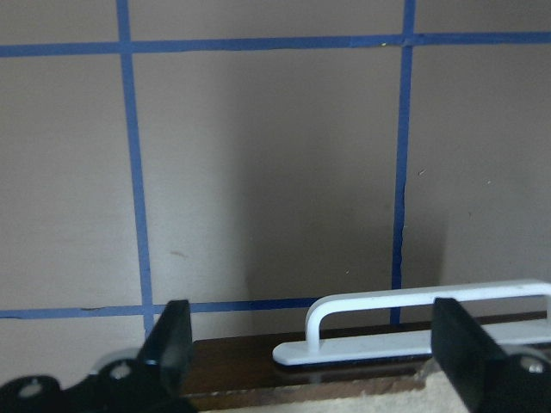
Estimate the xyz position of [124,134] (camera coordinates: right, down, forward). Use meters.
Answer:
(-0.142, -0.063, 0.361)

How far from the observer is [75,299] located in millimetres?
386

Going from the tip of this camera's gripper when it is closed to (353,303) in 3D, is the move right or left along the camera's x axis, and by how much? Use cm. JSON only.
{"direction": "right", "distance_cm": 3.2}

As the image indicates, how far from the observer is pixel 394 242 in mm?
386

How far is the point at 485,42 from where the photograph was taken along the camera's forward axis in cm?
35.8

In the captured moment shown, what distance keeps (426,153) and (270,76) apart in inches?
6.27

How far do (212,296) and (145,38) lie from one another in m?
0.242

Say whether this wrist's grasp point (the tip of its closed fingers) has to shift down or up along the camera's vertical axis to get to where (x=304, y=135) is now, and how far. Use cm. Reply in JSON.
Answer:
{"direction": "up", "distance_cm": 10.2}

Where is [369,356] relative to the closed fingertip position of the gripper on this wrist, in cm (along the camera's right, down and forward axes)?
(4.0, 5.0, 7.7)

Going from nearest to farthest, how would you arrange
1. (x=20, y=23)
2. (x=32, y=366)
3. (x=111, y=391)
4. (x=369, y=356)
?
(x=111, y=391)
(x=369, y=356)
(x=20, y=23)
(x=32, y=366)

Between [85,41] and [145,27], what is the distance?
5.2 cm

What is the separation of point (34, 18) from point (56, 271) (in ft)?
0.740

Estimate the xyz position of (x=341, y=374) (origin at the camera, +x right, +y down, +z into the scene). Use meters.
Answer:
(0.033, 0.094, 0.224)

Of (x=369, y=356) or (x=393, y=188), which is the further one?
(x=393, y=188)

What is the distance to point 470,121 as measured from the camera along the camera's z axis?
0.369 metres

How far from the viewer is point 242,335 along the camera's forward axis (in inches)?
15.64

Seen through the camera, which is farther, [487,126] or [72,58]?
[487,126]

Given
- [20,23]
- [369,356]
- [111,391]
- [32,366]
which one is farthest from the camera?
[32,366]

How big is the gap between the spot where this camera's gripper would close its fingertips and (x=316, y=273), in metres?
0.232

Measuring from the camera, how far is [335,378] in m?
0.221

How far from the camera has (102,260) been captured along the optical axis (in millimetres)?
380

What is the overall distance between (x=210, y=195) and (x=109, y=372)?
11.09 inches

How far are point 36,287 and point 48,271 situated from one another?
0.82 inches

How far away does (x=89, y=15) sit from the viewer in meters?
0.342

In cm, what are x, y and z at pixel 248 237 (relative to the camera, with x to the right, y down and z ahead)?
(-3.2, 3.0, 38.1)

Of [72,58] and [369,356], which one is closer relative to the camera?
[369,356]

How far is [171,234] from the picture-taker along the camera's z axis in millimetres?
378
